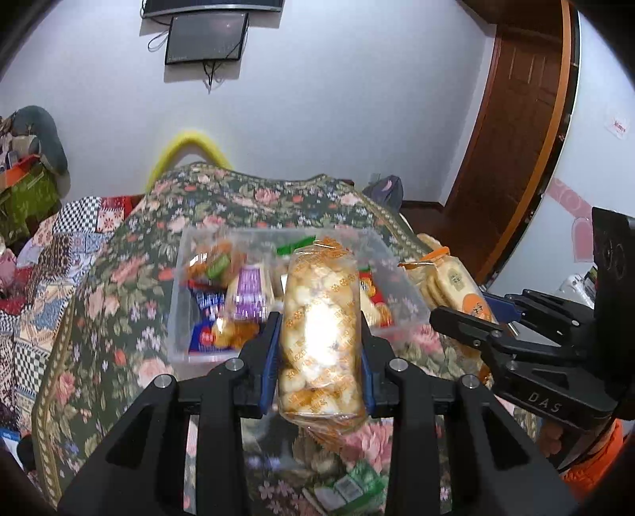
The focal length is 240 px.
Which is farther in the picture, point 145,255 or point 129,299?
point 145,255

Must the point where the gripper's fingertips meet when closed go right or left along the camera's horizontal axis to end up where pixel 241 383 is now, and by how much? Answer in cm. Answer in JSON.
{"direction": "left", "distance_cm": 2.6}

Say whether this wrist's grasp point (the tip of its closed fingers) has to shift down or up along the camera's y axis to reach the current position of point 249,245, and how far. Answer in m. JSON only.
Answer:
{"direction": "up", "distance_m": 0.048}

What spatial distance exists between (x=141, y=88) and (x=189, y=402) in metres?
1.48

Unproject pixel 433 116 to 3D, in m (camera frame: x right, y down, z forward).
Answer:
(0.898, -1.081, 1.511)

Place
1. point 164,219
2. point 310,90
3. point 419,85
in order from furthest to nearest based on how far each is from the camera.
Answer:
point 419,85, point 310,90, point 164,219

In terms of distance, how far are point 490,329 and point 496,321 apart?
0.04m

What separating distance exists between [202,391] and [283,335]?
0.04m

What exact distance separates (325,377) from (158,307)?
261 mm

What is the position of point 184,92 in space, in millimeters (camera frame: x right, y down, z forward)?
(-703, -860, 922)

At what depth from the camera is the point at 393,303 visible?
294 mm

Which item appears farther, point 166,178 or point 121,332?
point 166,178

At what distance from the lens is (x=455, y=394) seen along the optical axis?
0.206 ft

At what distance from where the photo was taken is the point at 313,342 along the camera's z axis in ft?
0.28

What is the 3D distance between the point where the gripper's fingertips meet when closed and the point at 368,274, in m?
0.21

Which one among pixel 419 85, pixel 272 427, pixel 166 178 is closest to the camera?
pixel 272 427

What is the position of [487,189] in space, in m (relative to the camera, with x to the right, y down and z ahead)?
(1.394, -0.552, 1.594)

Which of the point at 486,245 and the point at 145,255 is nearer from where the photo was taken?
the point at 145,255

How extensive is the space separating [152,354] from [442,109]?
2.14m

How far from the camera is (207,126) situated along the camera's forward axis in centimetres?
110.8

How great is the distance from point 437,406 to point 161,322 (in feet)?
0.92

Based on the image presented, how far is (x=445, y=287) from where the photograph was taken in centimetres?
14.3

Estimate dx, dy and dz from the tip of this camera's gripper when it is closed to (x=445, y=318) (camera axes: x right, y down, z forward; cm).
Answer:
(8.1, 0.5, 0.5)

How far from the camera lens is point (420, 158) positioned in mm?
1747

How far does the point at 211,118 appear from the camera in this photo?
42.71 inches

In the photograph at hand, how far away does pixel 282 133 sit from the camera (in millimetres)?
1299

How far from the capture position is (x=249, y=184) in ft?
1.93
